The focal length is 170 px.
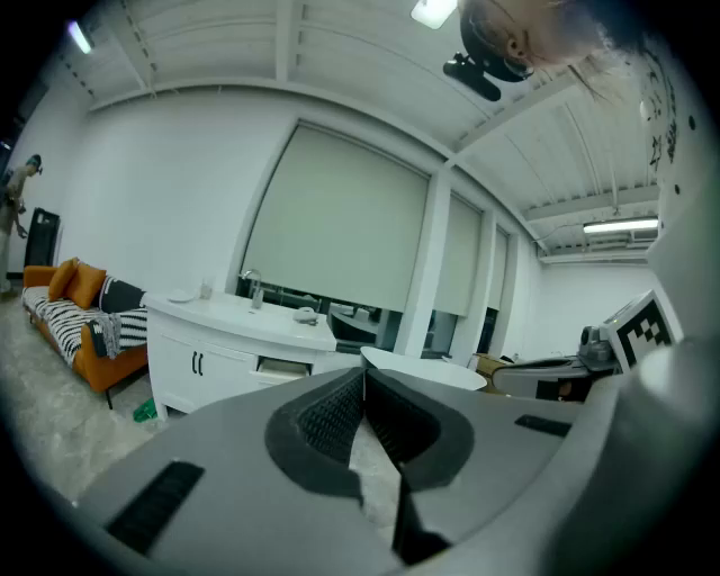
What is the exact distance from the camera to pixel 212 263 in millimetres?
958

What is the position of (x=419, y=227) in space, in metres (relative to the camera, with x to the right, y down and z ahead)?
(0.607, -0.620, 1.703)

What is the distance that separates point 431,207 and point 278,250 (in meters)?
1.56

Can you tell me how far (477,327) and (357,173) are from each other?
7.370 feet

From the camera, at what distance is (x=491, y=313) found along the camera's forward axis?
7.678 ft

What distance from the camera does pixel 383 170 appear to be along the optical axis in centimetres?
154.1

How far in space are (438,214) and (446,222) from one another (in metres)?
0.13

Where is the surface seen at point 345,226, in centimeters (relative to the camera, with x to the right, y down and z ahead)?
(-14.1, -52.4, 144.6)

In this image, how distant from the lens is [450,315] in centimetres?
223.2

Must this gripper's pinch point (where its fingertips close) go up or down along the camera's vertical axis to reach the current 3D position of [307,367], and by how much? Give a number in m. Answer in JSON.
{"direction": "down", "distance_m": 0.384}

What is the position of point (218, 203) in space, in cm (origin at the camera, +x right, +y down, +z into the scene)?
(-103.8, -60.3, 94.3)

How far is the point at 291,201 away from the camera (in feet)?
4.21

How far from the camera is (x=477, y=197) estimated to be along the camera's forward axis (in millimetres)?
1860

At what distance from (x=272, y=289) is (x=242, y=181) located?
45.28 inches

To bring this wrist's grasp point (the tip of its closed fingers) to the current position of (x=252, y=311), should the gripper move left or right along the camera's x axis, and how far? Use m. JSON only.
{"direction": "left", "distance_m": 0.720}

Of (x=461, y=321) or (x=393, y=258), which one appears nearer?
(x=393, y=258)

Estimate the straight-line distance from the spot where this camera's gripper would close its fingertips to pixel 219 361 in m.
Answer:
0.91

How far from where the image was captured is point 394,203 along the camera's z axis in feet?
5.23

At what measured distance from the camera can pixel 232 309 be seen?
91.4 cm

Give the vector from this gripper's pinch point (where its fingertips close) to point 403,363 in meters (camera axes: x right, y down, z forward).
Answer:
(0.339, 0.603, 1.222)

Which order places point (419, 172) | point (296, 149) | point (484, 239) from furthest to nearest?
1. point (484, 239)
2. point (419, 172)
3. point (296, 149)

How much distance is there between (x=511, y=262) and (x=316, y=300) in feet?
10.19

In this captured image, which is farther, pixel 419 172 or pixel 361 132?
pixel 419 172

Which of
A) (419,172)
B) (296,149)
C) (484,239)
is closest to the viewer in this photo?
(296,149)

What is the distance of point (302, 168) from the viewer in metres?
1.29

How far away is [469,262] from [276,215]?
226.1 centimetres
